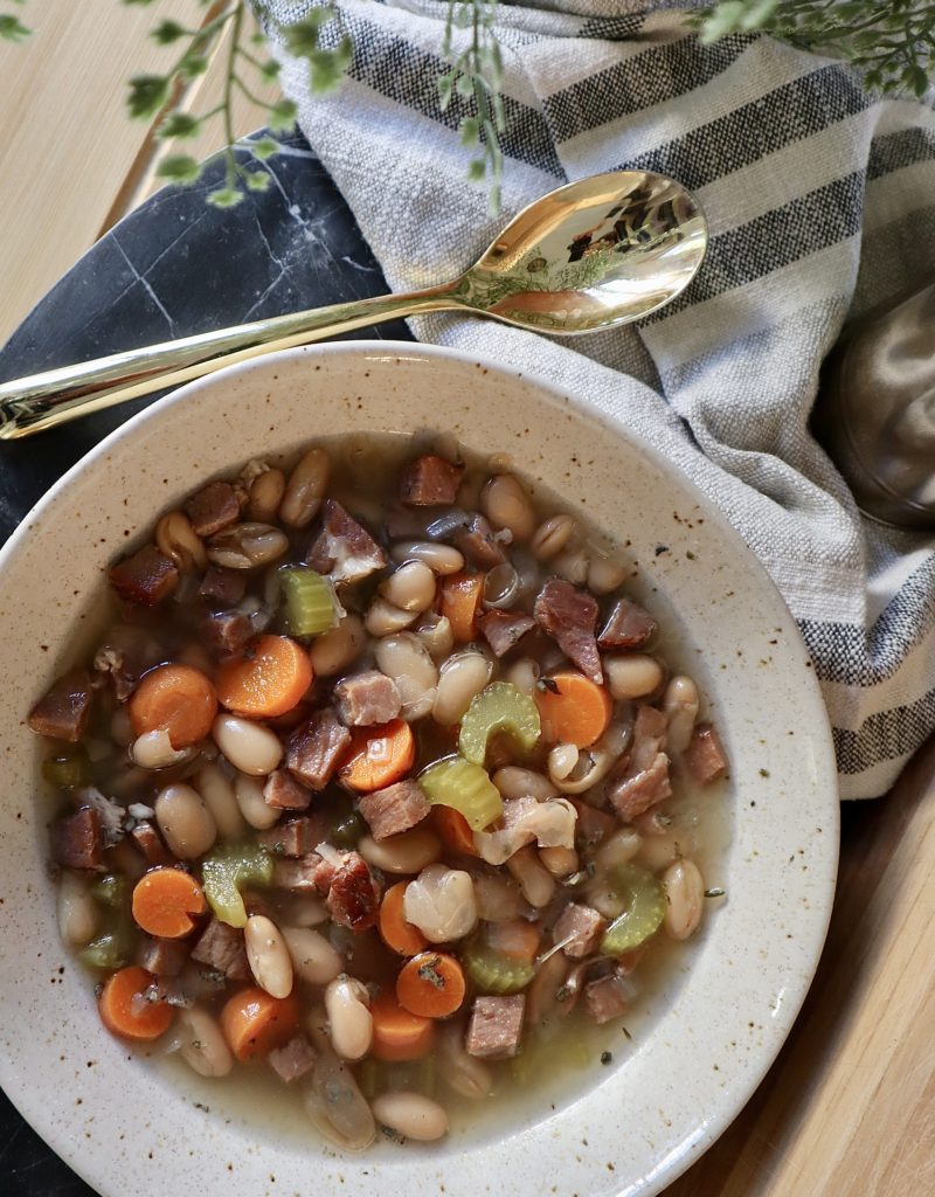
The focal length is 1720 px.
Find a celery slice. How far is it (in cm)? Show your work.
Pixel: (635, 911)
Edge pixels: (620, 955), (649, 873)
Size in pixels = √((649 - 620)² + (955 - 873)²) = 87 px
Actual size ≈ 2.0 cm
Depth = focal length · actual size / size in pixels = 1720 · 2.0 / 87 = 39.5 cm
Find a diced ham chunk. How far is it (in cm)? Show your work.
Pixel: (570, 624)
Edge pixels: (548, 580), (598, 683)
Size in pixels = √((598 - 548)² + (683 - 580)²) = 114 px
Actual size ≈ 2.6 cm
Depth = focal length · actual size / size in pixels = 1720 · 2.6 / 114 = 39.2 cm
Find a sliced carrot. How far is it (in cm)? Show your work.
Pixel: (265, 679)
Edge pixels: (222, 701), (307, 656)
Size in pixels = √((307 - 222)² + (701 - 656)²) = 96 px
Actual size ≈ 2.2 cm
Depth = focal length · actual size / size in pixels = 1720 · 2.2 / 96 = 39.4 cm
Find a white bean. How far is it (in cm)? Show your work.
Pixel: (348, 1016)
Edge pixels: (343, 974), (355, 1058)
Size in pixels = √((355 - 343)² + (1058 - 974)²) = 85 px
Actual size ≈ 1.9 cm
Depth = focal length · actual size / size in pixels = 1720 · 1.9 / 85 = 38.4 cm
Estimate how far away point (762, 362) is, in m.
0.404
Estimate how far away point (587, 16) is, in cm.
39.6
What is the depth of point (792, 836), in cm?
38.4
